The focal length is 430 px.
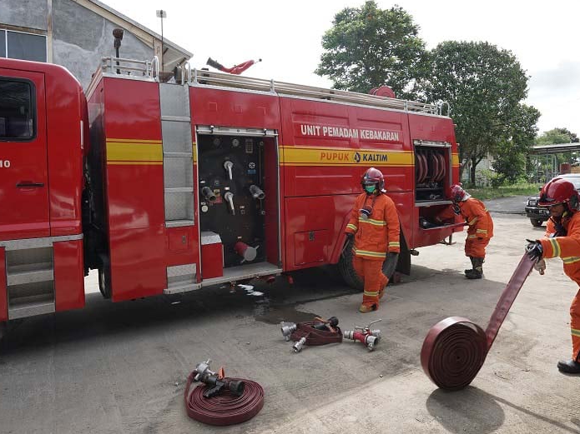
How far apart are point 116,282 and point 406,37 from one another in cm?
2412

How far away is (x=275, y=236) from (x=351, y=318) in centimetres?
137

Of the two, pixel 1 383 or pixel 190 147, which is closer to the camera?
pixel 1 383

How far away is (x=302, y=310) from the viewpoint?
5.54 metres

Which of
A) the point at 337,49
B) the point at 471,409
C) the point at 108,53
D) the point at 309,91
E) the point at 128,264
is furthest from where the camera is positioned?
the point at 337,49

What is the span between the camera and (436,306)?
5.54 m

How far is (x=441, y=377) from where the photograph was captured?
3186 millimetres

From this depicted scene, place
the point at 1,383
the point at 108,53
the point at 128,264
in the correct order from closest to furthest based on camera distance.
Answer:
the point at 1,383
the point at 128,264
the point at 108,53

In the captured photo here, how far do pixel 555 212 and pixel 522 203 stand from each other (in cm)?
2058

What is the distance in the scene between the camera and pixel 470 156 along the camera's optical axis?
27.4 meters

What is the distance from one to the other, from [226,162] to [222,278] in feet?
4.70

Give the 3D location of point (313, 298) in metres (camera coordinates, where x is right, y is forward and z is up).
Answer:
(0.34, 6.09, -1.13)

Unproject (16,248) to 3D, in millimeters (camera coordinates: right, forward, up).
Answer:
(-2372, 3925, -266)

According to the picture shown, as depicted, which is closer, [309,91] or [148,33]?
[309,91]

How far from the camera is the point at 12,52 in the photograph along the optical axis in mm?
12304

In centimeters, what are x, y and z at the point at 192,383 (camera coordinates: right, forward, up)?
(-76, 354, -131)

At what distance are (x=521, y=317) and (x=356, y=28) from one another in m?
22.1

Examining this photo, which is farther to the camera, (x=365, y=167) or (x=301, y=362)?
(x=365, y=167)

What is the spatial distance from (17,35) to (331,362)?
43.7ft

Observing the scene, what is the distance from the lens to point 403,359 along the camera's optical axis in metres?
3.95

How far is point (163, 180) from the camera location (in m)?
4.55

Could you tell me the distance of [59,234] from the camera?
4110 millimetres

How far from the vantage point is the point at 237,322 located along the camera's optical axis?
16.7ft
